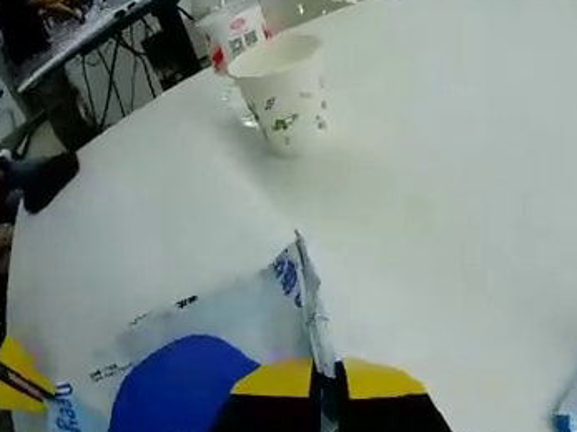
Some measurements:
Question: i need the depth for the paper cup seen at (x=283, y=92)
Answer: Roughly 22.7 cm.

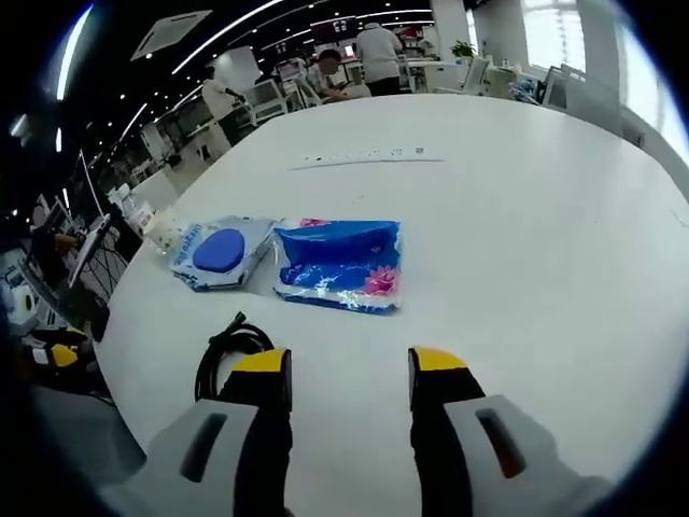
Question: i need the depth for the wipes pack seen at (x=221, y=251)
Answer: Roughly 28.5 cm.

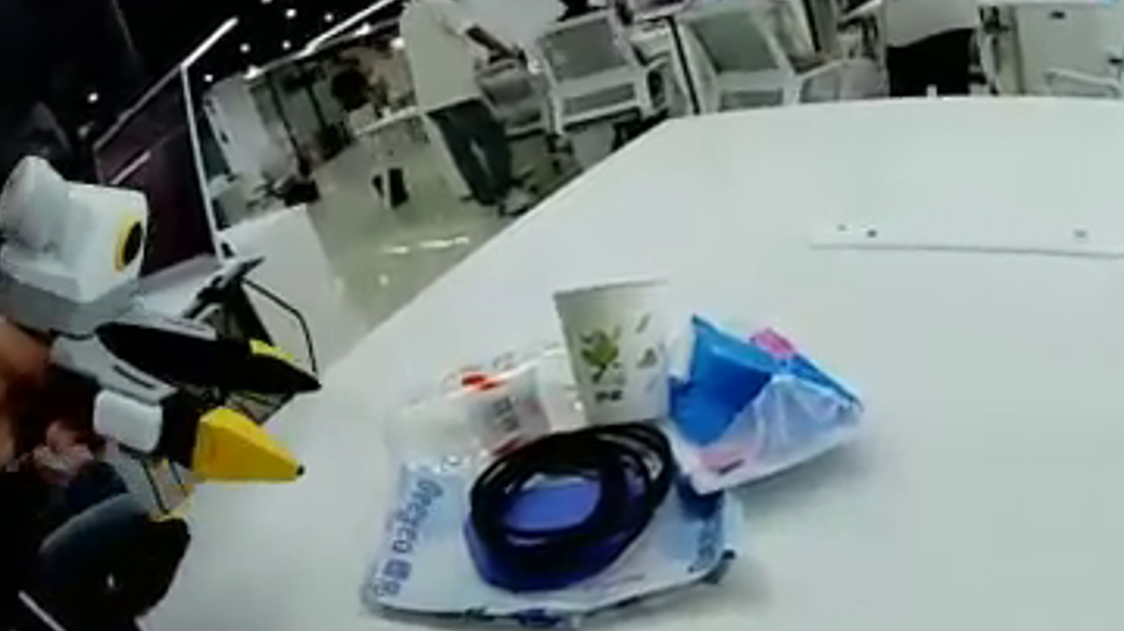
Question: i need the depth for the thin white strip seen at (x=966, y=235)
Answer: Roughly 50.9 cm.

